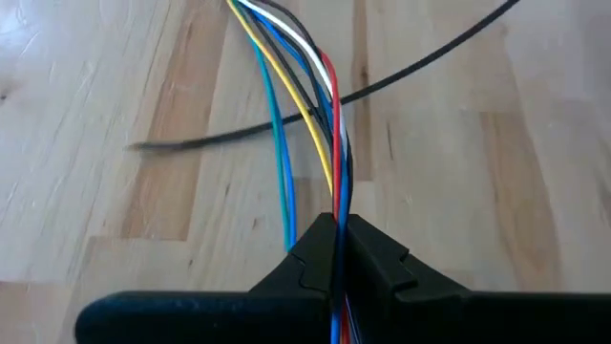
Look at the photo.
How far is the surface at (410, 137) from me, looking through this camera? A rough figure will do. around 0.17 metres
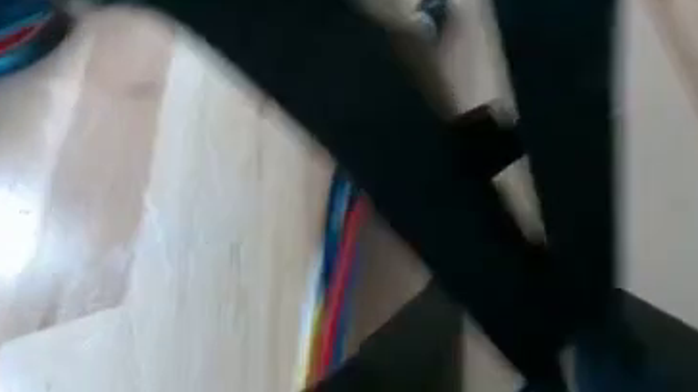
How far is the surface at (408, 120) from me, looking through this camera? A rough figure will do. around 0.06 metres
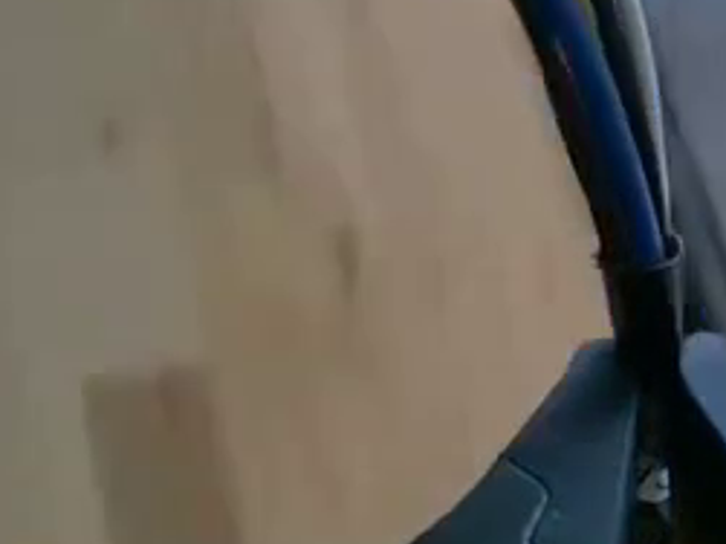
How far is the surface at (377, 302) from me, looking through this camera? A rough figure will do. around 0.41 metres
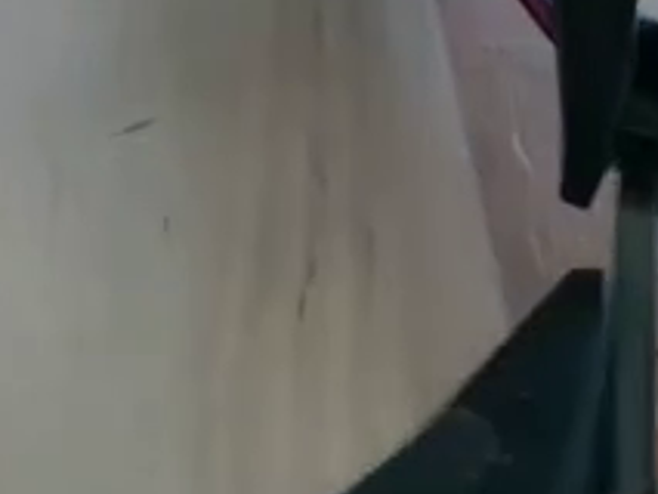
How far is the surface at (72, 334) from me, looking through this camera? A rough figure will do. around 0.13 metres
